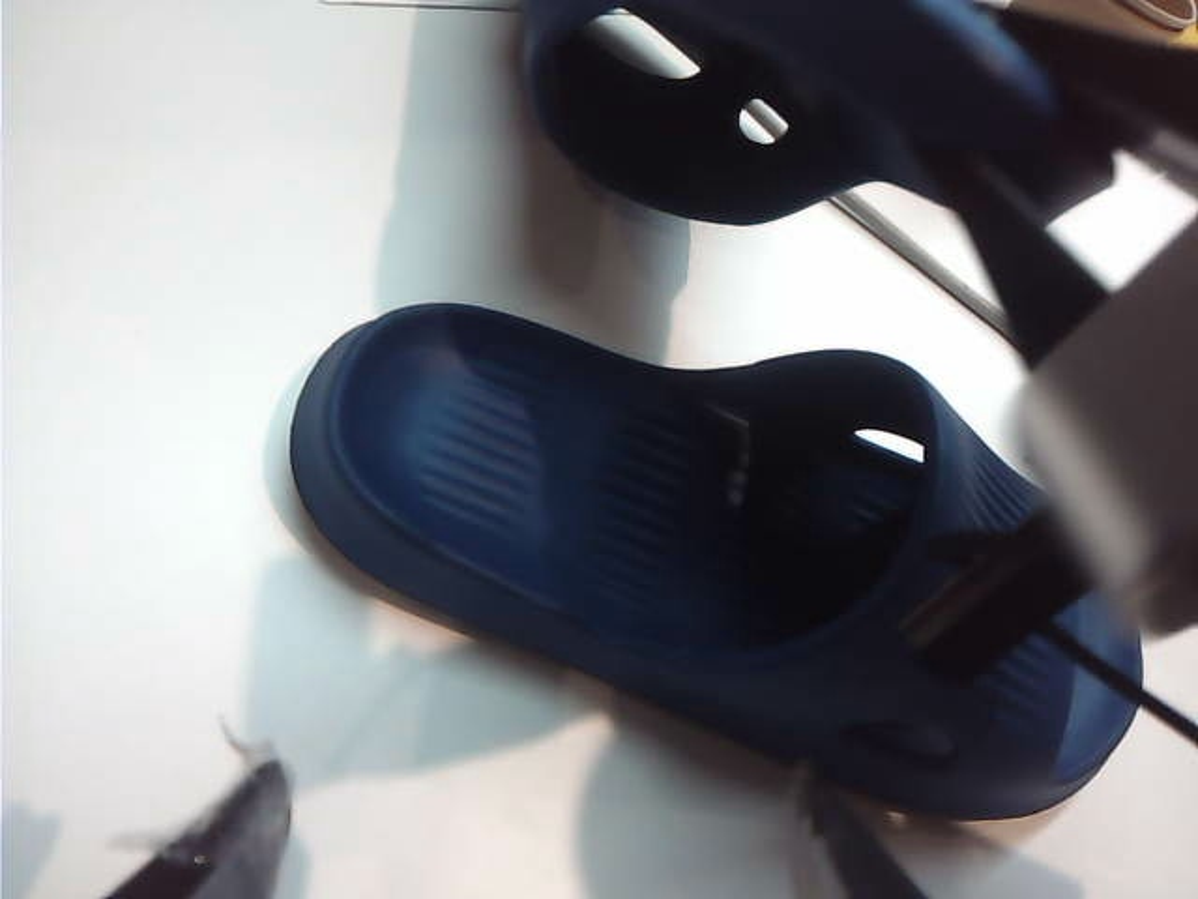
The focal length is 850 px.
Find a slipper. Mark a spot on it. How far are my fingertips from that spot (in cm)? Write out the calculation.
Where the fingertips would meet: at (531, 792), depth ≈ 9.5 cm
Slipper: at (714, 542), depth ≈ 25.2 cm
Ahead = object depth - fingertip depth = 25.2 - 9.5 = 15.7 cm
Right of the fingertips ≈ 3.9 cm
Down from the fingertips ≈ -1.1 cm
Total distance = √(ahead² + right² + down²) = √(15.7² + 3.9² + (-1.1)²) = 16.2 cm
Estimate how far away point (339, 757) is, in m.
0.206
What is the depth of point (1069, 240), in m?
0.456
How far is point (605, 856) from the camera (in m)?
0.219
